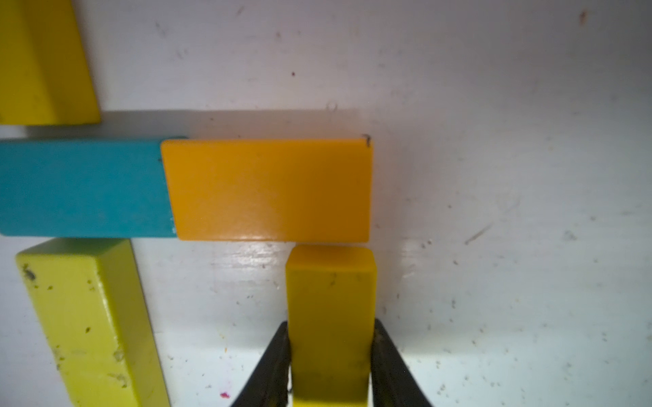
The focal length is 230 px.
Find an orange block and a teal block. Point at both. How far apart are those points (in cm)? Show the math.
Orange block: at (252, 190), depth ≈ 6.6 cm
Teal block: at (80, 188), depth ≈ 6.8 cm
Difference across the image ≈ 5.3 cm
Depth difference = 6.8 - 6.6 = 0.2 cm
Total distance = √(difference across the image² + depth difference²) = √(5.3² + 0.2²) = 5.3 cm
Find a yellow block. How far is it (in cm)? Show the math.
Location: (329, 273)
Opposite edges: (288, 326), (373, 326)
Size in pixels = 373 - 288 = 85 px
True size ≈ 2.8 cm
Distance from the camera = focal length × true size / size in pixels = 230 × 2.8 / 85 = 7.6 cm
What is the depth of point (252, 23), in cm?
6.6
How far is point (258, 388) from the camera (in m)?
0.063
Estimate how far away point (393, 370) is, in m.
0.066
